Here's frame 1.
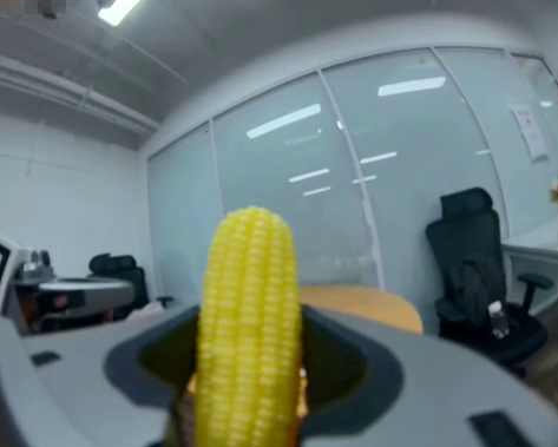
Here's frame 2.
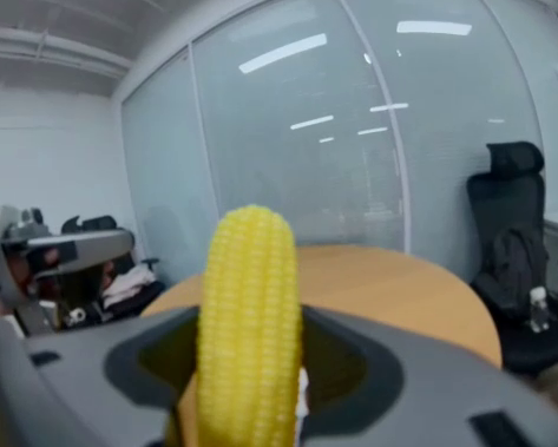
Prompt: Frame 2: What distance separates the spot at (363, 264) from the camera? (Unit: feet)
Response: 2.1

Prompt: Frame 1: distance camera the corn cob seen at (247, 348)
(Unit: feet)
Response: 0.2

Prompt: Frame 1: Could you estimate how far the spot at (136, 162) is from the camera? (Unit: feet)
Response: 6.1

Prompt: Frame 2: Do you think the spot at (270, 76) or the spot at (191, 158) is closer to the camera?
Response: spot at (270, 76)

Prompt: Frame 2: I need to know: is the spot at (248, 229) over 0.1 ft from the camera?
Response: yes

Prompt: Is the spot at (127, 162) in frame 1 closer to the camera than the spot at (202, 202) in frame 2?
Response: no

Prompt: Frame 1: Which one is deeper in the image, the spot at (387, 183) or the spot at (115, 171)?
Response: spot at (115, 171)

